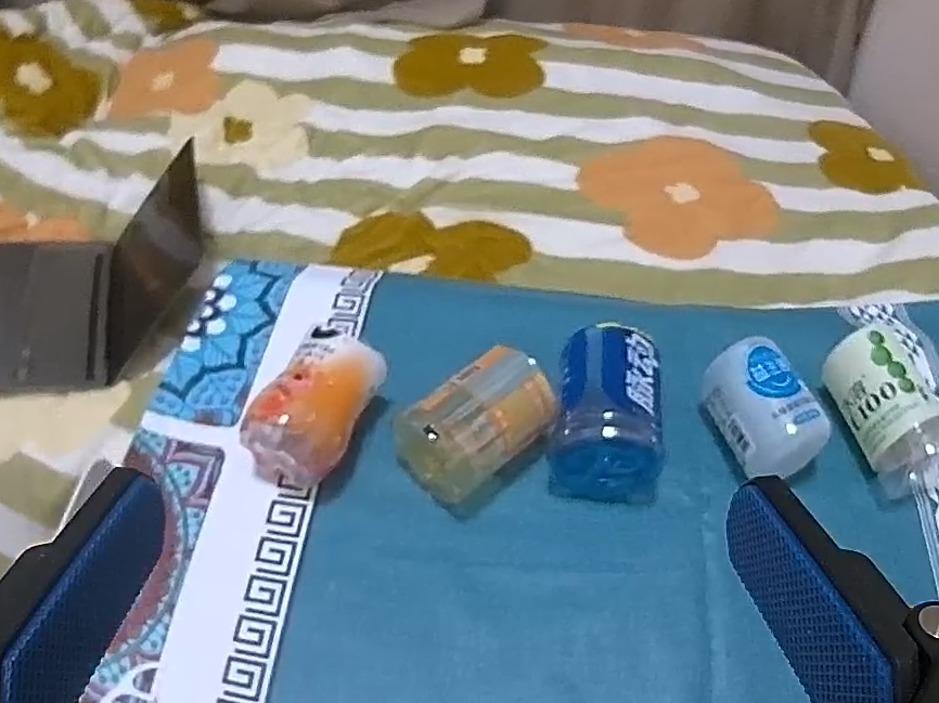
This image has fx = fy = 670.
If the orange cup near column 311, row 411 and the yellow-orange cup near column 474, row 421 swapped places, on which side of the yellow-orange cup near column 474, row 421 would the orange cup near column 311, row 411 then be in the image, right or left? Format: JSON
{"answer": "right"}
If you scanned the image starting at its right edge, which would you reach last, the white-blue cup near column 764, row 405 or the orange cup near column 311, row 411? Format: JSON
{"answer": "the orange cup"}
If only the right half of the picture were kept, would the green-white cup near column 886, row 405 be cropped out? Format: JSON
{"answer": "no"}
With the camera held level facing north, which way from centre lies the open laptop near column 81, row 300, west or east? Format: JSON
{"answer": "west"}
Tapping the blue cup near column 609, row 408 on its left side as the camera sees it: will that move the blue cup near column 609, row 408 away from the green-white cup near column 886, row 405? Format: JSON
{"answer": "no"}
Reading the scene right to left like a line of text, which comes first, the blue cup near column 609, row 408 or the open laptop near column 81, row 300? Format: JSON
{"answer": "the blue cup"}
